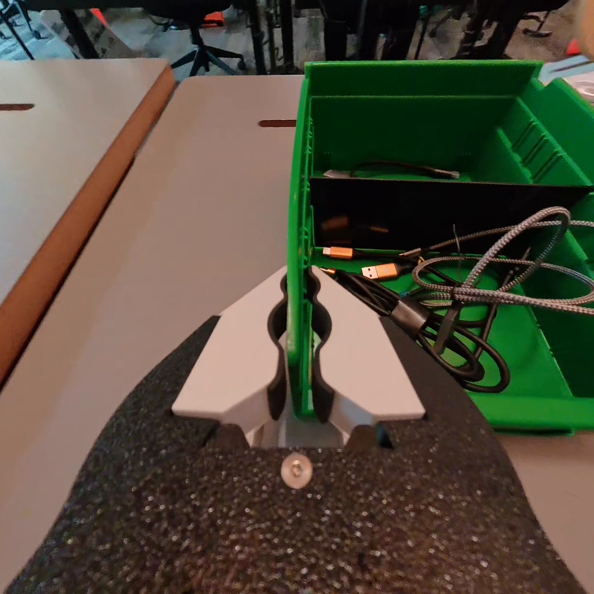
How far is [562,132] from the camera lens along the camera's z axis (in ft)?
0.642

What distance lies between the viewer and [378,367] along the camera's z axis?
0.076 metres

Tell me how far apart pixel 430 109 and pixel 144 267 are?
326 mm

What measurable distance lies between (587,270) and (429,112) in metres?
0.202

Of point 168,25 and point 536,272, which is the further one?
point 168,25

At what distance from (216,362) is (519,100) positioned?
1.128 ft

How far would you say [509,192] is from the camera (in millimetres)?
181

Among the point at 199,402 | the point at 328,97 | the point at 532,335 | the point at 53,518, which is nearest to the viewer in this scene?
the point at 199,402

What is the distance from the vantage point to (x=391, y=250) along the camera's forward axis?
0.790 ft

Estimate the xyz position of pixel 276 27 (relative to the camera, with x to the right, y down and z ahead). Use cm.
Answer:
(-20.2, -266.1, 251.6)

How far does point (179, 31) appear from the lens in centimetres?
269.6

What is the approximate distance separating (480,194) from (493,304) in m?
0.084

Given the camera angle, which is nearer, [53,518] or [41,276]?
[53,518]

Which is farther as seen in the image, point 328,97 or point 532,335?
point 328,97

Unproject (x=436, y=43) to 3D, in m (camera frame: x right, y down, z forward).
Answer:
(1.281, -2.320, 2.322)

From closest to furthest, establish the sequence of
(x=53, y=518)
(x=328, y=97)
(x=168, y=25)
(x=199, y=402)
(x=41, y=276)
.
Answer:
(x=199, y=402), (x=53, y=518), (x=41, y=276), (x=328, y=97), (x=168, y=25)

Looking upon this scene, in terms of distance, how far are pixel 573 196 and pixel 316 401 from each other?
0.774 feet

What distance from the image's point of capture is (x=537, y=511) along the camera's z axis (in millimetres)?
150

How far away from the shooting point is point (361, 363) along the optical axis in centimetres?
7.8

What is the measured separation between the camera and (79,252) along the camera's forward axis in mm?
271

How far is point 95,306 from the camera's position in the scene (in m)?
0.227

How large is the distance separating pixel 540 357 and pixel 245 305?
0.225 m

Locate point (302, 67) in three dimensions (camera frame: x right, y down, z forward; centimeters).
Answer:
(4.8, -197.1, 218.4)
